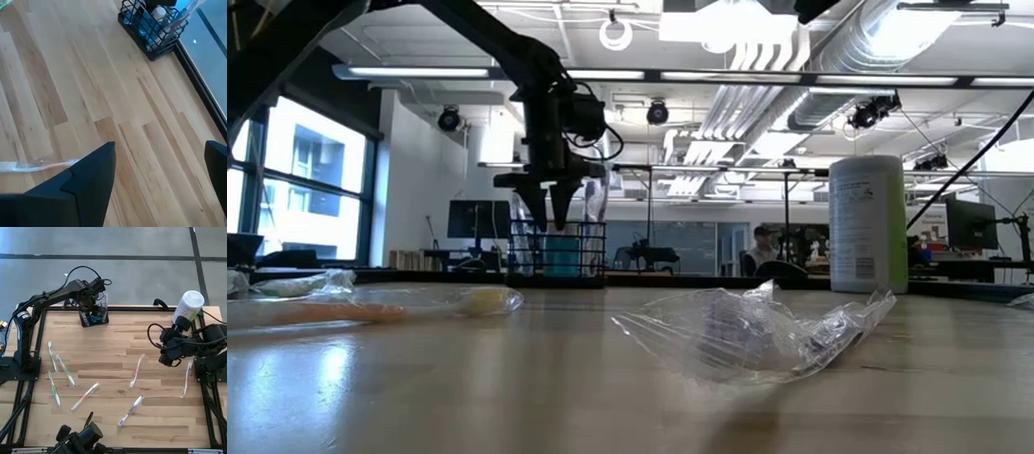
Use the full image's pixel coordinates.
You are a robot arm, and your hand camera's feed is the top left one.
further back: the station at (153, 25) or the spot at (120, 213): The station at (153, 25)
point-to-point distance the spot at (118, 151)–the station at (153, 25): 29.6 centimetres
sensor-to-spot at (118, 151) distance: 41.2 centimetres
range the spot at (147, 46) to the spot at (195, 190): 35.3 centimetres
the spot at (195, 190) depth estimate: 40.9 centimetres
the spot at (182, 45) depth (from camera): 53.6 centimetres
depth to the spot at (147, 46): 50.2 centimetres
